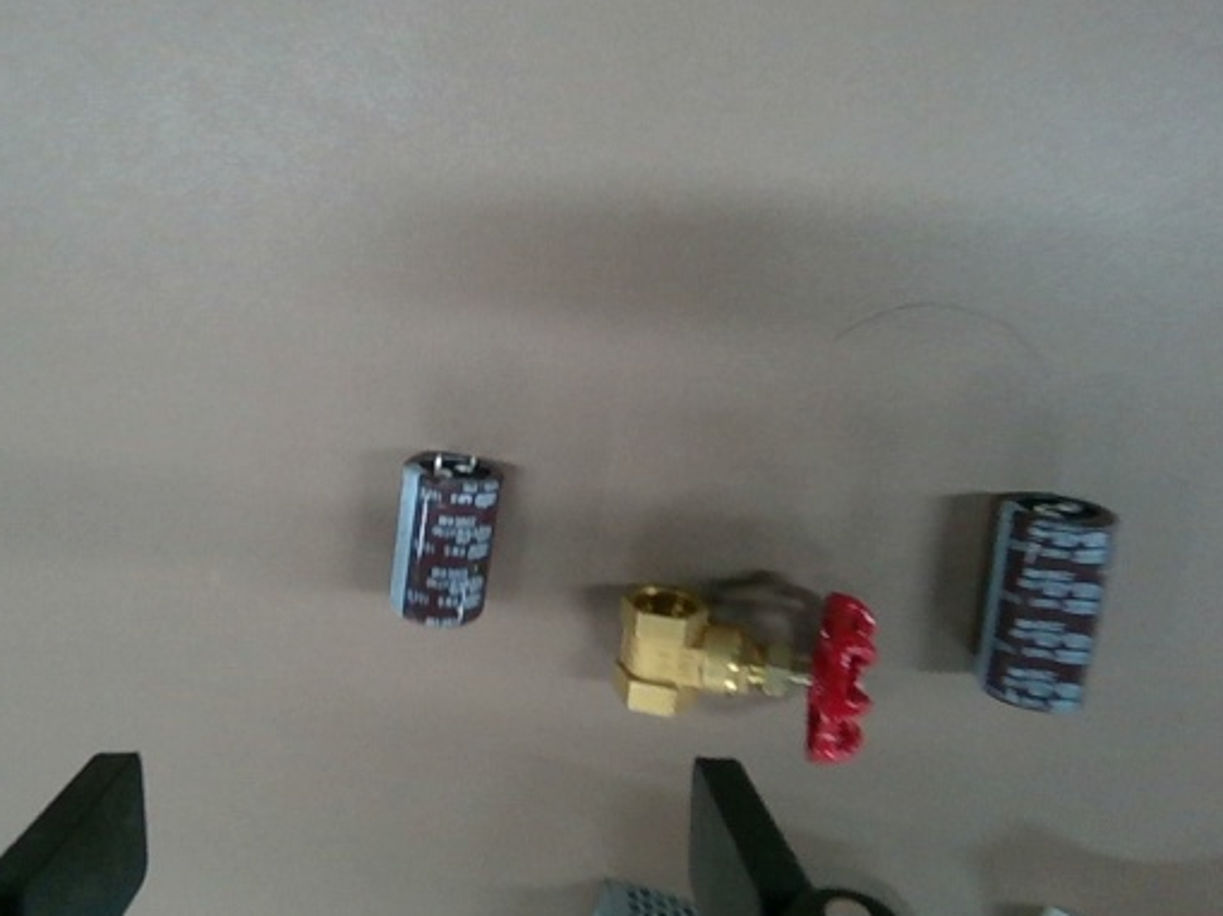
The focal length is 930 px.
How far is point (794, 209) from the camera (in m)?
0.27
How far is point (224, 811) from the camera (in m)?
0.33
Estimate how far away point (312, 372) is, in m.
0.29
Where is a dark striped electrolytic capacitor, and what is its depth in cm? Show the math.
Location: (1051, 552)
Opposite edges: (1023, 705), (1059, 497)
Apparent size = √((1059 − 1023)² + (705 − 497)²) = 211 px
True size ≈ 6.4 cm
Depth = focal length × true size / apparent size = 930 × 6.4 / 211 = 28.2 cm
